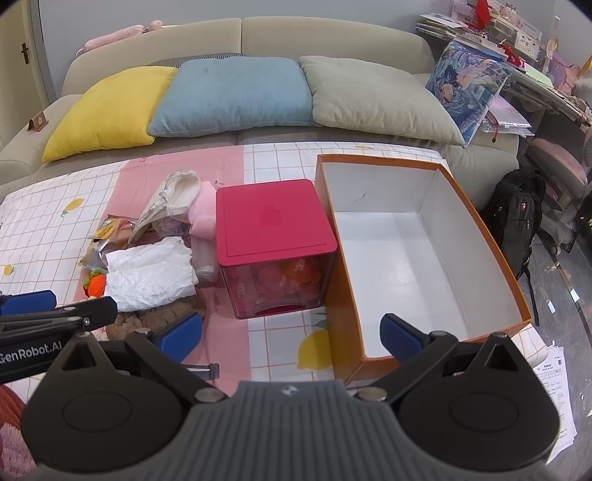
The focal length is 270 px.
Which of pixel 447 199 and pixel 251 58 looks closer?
pixel 447 199

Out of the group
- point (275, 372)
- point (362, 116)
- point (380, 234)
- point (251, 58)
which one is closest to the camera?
point (275, 372)

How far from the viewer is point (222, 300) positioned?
35.1 centimetres

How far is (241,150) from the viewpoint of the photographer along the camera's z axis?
1.898ft

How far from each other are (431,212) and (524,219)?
618 millimetres

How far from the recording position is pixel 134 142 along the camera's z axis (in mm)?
575

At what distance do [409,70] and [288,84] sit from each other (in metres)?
0.89

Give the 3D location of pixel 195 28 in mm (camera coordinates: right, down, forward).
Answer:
(-437, -1004, 904)

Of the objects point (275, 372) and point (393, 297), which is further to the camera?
point (393, 297)

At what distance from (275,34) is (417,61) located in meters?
0.71

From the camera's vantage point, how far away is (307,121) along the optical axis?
630 mm

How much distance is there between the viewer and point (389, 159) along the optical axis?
0.39m

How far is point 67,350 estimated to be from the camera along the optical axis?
61 millimetres

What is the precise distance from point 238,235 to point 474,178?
33.42 inches

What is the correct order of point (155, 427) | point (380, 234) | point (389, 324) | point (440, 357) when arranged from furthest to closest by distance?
1. point (380, 234)
2. point (389, 324)
3. point (440, 357)
4. point (155, 427)

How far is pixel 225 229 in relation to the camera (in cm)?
27.6

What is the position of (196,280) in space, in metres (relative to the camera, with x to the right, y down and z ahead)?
(-0.105, 0.034, 0.291)

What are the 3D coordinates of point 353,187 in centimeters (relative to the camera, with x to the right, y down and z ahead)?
(9.5, -9.7, 42.0)

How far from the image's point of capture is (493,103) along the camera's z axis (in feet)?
2.33

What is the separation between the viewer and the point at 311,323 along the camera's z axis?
1.108 feet

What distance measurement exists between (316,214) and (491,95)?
798 mm

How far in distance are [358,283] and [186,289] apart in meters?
0.23

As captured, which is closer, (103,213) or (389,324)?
(389,324)
